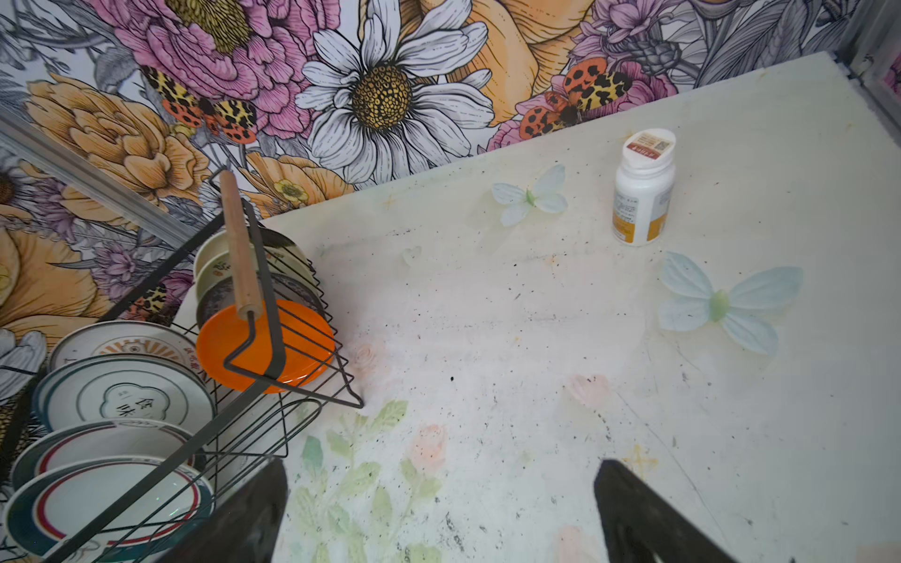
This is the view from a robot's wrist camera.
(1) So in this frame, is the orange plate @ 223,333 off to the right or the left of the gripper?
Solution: left
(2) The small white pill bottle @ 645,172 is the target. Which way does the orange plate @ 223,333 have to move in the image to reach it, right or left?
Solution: right
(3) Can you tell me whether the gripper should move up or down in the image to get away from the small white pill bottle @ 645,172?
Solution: down
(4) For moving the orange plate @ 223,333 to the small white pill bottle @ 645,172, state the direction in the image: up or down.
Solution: up
